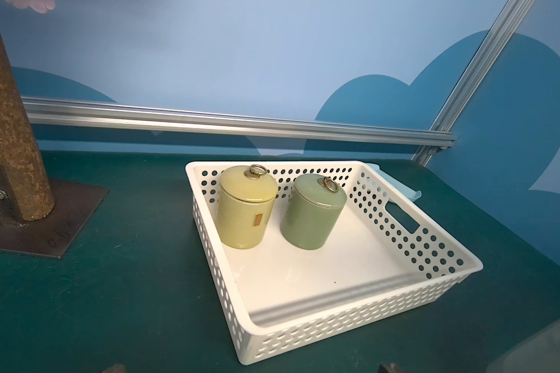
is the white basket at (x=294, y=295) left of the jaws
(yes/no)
no
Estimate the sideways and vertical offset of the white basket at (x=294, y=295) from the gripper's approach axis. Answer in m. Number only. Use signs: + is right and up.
0.054, -0.138
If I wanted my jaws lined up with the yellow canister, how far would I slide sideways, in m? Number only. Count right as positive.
-0.005
